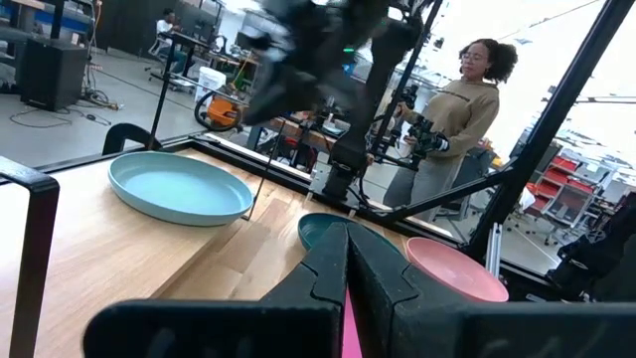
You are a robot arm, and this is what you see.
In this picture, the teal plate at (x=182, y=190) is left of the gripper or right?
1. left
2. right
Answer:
1
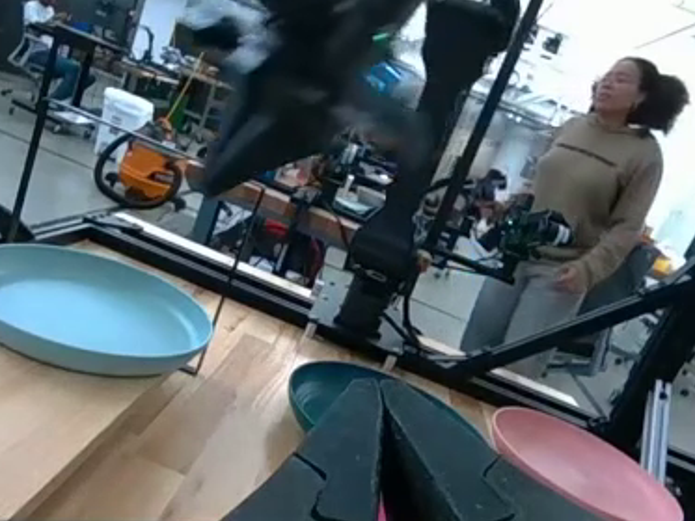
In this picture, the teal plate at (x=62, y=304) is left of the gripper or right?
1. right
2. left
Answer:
2
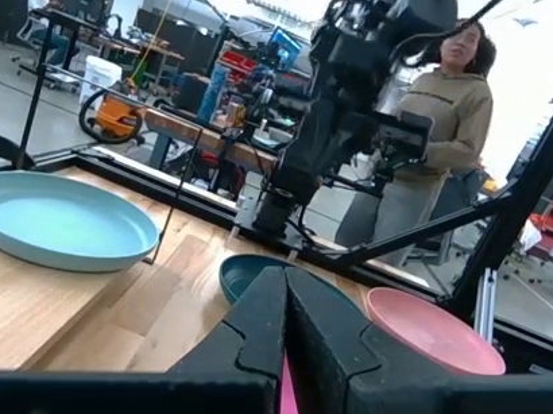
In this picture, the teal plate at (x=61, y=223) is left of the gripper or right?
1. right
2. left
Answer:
2
